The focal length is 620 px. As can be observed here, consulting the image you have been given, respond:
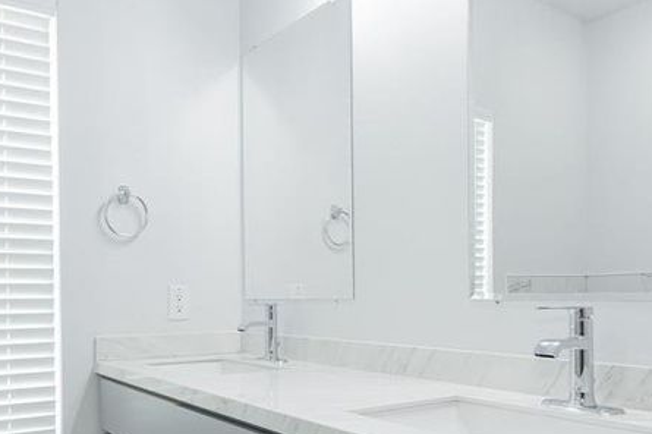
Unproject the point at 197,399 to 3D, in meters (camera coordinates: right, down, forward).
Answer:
(-0.28, 0.40, 1.29)

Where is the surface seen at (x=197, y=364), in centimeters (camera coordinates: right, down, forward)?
(-41, 47, 188)

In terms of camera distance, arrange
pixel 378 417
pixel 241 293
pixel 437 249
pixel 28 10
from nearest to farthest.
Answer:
pixel 378 417 < pixel 437 249 < pixel 28 10 < pixel 241 293

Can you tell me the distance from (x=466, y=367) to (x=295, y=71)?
1107 mm

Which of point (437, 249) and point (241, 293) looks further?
point (241, 293)

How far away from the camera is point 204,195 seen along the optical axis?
213cm

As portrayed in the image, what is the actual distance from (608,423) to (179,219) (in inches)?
56.9

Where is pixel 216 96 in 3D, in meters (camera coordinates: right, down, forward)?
(-0.40, -0.42, 2.21)

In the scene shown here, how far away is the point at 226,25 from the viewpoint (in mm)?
2275

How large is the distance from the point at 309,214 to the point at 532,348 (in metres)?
0.83

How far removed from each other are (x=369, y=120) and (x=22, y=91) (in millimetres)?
1030

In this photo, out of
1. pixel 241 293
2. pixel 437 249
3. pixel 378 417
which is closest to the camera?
pixel 378 417

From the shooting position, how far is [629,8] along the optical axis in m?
1.25

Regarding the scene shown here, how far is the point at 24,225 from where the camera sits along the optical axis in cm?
175

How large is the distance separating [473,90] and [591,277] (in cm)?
50

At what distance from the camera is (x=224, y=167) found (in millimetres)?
2196

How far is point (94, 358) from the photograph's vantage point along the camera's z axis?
72.0 inches

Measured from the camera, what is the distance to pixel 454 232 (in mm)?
1488

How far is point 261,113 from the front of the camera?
2.17 m

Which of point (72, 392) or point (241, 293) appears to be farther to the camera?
point (241, 293)

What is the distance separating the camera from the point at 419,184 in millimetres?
1589

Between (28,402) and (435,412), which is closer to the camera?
(435,412)

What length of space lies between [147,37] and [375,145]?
0.89 metres
